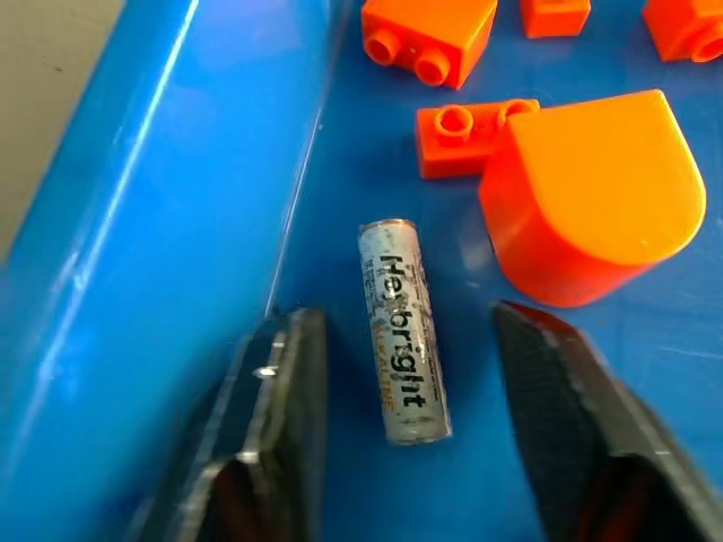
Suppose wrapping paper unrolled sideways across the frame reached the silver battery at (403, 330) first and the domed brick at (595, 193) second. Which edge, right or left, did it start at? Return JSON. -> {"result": "left"}
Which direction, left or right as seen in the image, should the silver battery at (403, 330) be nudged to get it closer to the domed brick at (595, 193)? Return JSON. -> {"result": "right"}
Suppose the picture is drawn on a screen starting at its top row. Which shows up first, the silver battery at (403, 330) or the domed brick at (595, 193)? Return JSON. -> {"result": "the domed brick"}
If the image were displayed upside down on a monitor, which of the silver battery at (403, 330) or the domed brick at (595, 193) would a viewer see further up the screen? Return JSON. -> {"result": "the silver battery"}
